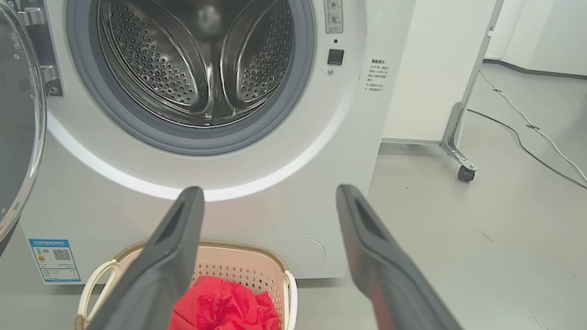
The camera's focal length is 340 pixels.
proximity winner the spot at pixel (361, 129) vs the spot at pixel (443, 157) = the spot at pixel (361, 129)
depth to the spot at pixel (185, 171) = 517 millimetres
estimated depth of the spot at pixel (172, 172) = 514 millimetres
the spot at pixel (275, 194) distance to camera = 544 millimetres
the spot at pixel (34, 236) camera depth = 507 millimetres
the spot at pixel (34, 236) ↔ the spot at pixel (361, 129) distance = 537 millimetres
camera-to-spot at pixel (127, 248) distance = 518 millimetres
